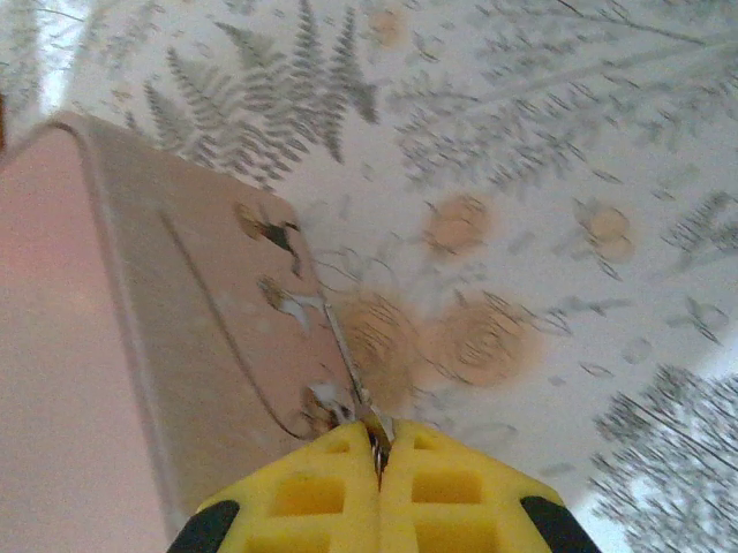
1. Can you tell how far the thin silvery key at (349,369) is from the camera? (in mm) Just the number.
158
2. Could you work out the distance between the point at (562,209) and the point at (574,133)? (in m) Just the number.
0.024
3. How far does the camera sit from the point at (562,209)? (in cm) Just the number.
13.8
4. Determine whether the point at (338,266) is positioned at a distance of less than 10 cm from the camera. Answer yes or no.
No
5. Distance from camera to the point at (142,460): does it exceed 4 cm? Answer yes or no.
Yes
